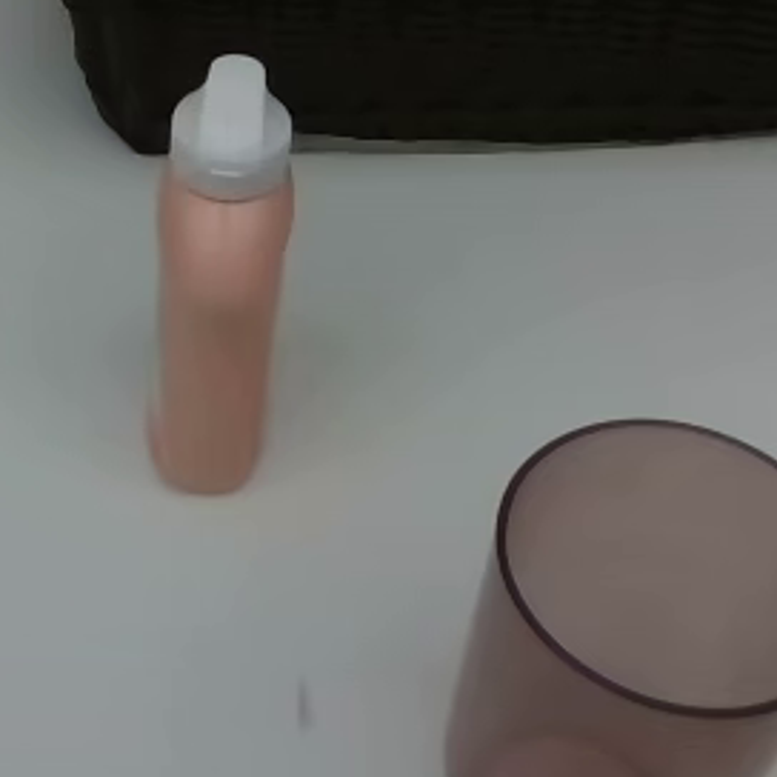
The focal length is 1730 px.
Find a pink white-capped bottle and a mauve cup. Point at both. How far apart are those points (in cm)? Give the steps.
Pink white-capped bottle: pixel (229, 189), depth ≈ 39.7 cm
Mauve cup: pixel (672, 604), depth ≈ 39.2 cm
Gap across the image ≈ 13.7 cm
Depth gap = 39.7 - 39.2 = 0.5 cm
Distance = sqrt(gap across the image^2 + depth gap^2) = sqrt(13.7^2 + 0.5^2) = 13.7 cm
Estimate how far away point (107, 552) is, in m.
0.46
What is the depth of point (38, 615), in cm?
44.5
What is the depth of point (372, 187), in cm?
54.9
